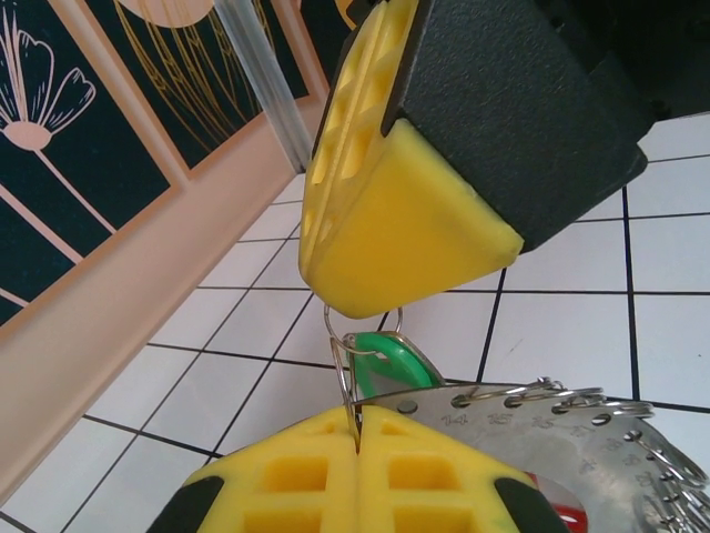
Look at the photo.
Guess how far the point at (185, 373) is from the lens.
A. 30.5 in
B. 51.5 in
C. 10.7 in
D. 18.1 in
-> D.
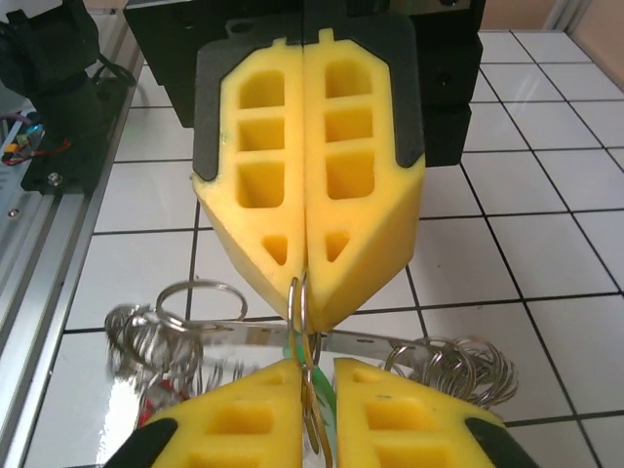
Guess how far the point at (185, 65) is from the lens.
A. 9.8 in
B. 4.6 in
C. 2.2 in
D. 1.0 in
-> B.
